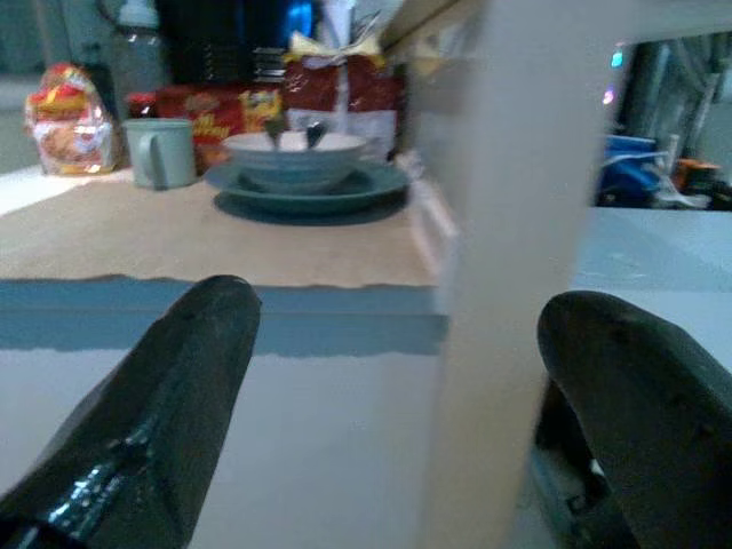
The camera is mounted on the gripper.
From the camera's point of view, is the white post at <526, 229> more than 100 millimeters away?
yes
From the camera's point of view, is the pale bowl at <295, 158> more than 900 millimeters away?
no
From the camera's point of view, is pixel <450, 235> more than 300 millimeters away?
yes
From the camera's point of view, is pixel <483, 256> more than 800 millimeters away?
no
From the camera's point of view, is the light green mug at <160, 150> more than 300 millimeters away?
yes
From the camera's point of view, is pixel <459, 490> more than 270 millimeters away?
yes
